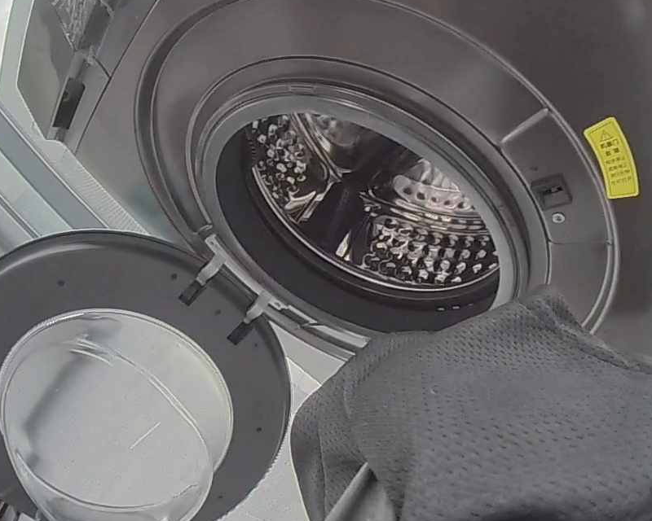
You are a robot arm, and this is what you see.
Where along the depth axis is the surface at 486,37, counting from the camera?

Maybe 18.5 centimeters.

Determine the additional camera distance of the surface at 218,420 over the surface at 539,14.

My estimate is 36.8 centimeters.

which of the surface at 277,302 and the surface at 506,457 does the camera see from farther away

Farther: the surface at 277,302

What's the straight distance from the surface at 262,262 over to the surface at 218,420?

Roughly 21.6 centimeters in a straight line.

How much distance separates the camera from the surface at 46,468?

49.6 centimeters or so.

Can you tell how far the surface at 262,262 is from the camera?

It's 49.2 centimeters away.

Can you measure the surface at 539,14 to the surface at 506,457?

I get 19.2 centimeters.

